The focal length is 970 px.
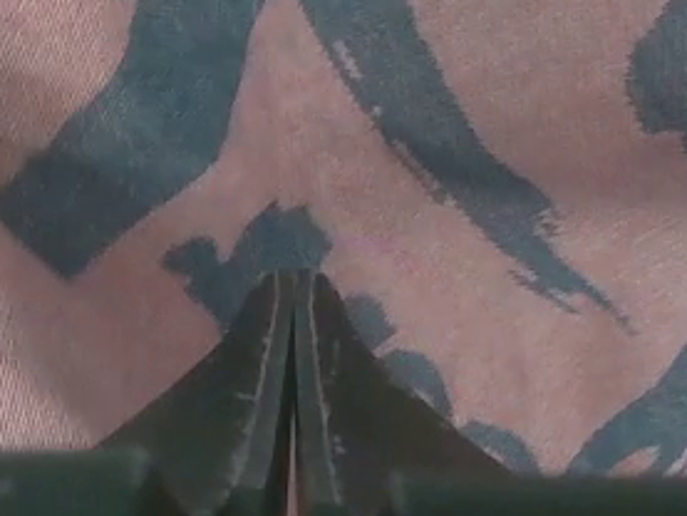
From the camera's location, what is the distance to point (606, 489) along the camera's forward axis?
3.5 centimetres

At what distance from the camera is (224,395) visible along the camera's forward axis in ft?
0.313

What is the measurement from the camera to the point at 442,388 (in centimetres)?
28.2

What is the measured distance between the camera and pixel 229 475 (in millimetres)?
75

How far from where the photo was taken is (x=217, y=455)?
0.080 meters

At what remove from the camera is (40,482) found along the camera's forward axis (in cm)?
3.4
